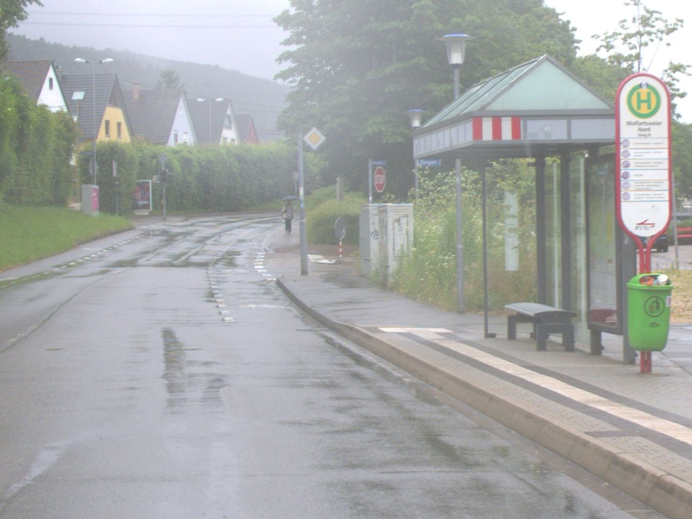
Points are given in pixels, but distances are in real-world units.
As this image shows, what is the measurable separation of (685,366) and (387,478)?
334 inches

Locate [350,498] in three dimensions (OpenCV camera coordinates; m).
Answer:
(0.03, 1.34, 10.53)

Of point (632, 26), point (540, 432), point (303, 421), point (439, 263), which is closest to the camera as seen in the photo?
point (540, 432)

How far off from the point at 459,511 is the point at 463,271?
2039 centimetres

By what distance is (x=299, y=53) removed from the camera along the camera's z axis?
6832 cm

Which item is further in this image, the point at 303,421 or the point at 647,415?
the point at 303,421

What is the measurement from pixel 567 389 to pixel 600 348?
5.96m

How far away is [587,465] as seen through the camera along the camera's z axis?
12.0 m

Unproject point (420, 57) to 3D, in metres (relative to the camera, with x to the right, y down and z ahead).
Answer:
(2.76, -7.42, 69.22)

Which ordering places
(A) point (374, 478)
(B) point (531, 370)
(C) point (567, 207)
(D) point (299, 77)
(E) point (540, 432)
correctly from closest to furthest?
(A) point (374, 478) → (E) point (540, 432) → (B) point (531, 370) → (C) point (567, 207) → (D) point (299, 77)

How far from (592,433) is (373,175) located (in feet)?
187

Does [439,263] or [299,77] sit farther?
[299,77]

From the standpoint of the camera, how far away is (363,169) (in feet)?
231

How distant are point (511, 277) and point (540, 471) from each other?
16.7 metres

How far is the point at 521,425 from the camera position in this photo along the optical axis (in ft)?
46.9

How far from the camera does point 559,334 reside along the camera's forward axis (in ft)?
68.2

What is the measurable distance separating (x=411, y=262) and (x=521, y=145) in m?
17.7

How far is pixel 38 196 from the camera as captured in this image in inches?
3145

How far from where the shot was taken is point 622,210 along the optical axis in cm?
1940

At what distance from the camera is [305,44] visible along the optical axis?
70.4 metres

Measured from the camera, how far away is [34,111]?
3076 inches

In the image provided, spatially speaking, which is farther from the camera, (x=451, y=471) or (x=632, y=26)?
(x=632, y=26)

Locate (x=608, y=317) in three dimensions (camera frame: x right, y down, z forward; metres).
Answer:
(2.86, 0.62, 20.26)
